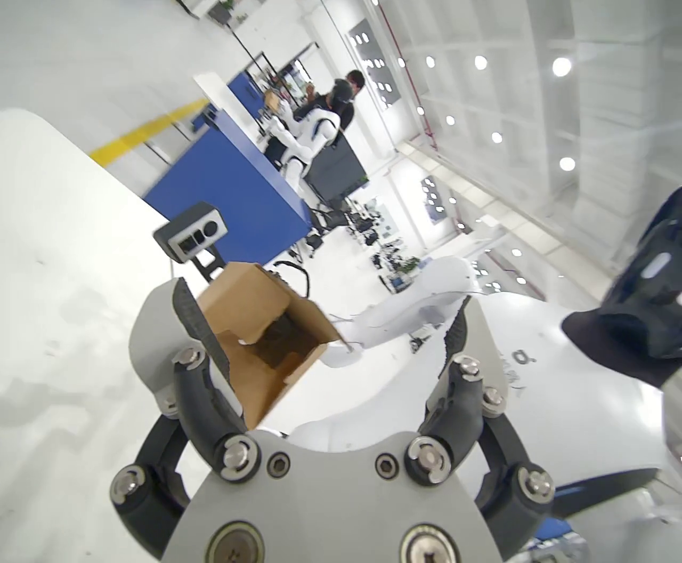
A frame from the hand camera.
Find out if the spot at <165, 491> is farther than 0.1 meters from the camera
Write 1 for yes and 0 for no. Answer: 0
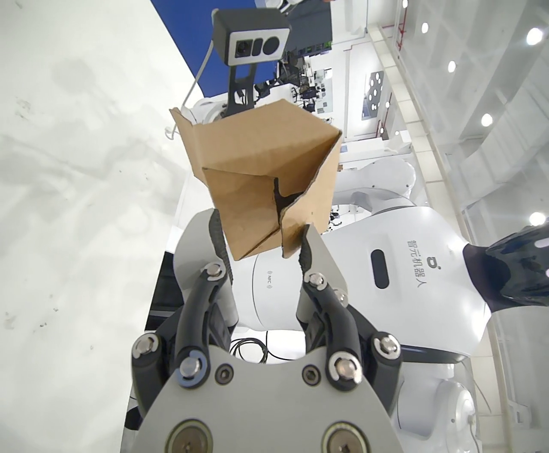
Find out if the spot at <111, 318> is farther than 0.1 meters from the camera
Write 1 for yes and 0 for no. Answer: 1
